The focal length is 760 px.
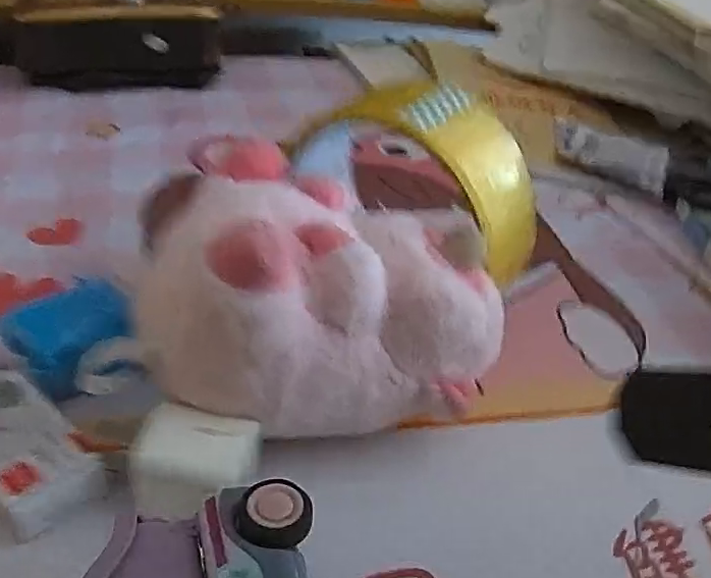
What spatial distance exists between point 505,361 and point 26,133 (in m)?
0.282

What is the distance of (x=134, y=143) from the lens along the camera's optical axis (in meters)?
0.385

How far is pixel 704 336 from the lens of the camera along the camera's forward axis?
31.8cm

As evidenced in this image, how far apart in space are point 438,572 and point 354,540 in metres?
0.025

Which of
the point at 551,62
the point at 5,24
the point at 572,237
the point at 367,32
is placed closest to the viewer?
the point at 572,237

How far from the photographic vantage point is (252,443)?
7.62 inches

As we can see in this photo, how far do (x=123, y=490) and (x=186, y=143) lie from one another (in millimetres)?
232

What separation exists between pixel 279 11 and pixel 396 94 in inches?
12.27

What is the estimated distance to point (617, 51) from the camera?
49.9 cm

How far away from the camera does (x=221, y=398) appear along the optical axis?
7.56 inches

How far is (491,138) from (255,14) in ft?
1.096

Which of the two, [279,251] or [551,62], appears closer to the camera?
[279,251]

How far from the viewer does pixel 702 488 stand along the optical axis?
24.1cm

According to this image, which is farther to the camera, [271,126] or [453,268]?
[271,126]

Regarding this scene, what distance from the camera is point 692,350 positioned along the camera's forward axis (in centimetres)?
30.8

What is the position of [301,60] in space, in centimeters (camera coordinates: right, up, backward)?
(-3.4, 16.4, -52.8)

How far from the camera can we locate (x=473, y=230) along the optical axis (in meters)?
0.227

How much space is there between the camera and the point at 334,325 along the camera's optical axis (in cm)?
19.6

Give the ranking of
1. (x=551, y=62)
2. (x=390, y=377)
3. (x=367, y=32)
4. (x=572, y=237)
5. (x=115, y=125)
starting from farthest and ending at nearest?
(x=367, y=32) → (x=551, y=62) → (x=115, y=125) → (x=572, y=237) → (x=390, y=377)

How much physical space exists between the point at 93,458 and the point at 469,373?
0.110m

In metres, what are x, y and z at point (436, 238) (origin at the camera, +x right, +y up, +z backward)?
(0.024, 0.015, -0.220)

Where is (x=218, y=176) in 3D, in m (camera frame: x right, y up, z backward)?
(-0.040, 0.034, -0.222)

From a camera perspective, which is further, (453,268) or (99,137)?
(99,137)
